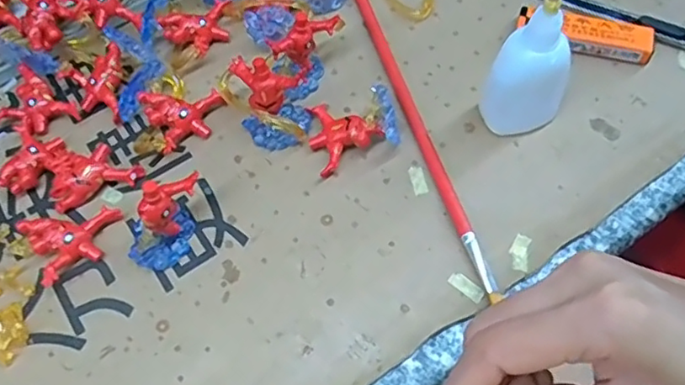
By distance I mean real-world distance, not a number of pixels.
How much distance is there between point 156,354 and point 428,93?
210mm

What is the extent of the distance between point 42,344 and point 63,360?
1.4 centimetres

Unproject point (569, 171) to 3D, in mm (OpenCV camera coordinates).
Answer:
(126, -12, 331)

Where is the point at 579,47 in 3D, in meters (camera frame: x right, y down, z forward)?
(0.145, -0.089, 0.365)

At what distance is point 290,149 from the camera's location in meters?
0.340

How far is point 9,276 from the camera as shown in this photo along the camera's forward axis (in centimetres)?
30.8

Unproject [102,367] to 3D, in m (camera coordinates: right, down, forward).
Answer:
(-0.116, 0.084, 0.286)

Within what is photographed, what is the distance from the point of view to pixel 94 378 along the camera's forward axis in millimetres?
284

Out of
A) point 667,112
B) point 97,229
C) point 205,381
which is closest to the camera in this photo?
point 205,381

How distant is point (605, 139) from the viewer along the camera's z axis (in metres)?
0.340

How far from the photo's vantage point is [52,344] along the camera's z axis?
0.958 feet

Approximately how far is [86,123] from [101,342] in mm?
134

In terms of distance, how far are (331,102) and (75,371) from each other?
19.9 cm

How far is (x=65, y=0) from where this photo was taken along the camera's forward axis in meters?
0.361

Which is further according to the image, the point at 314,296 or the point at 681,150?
the point at 681,150

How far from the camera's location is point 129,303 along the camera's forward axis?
0.988ft

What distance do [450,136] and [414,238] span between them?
0.067 m

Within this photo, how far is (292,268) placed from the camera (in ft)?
1.008

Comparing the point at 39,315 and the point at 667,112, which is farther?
the point at 667,112

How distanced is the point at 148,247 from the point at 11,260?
7.4 centimetres

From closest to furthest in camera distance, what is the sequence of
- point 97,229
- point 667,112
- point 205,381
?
point 205,381 < point 97,229 < point 667,112

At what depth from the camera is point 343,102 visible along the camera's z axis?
35.8 cm
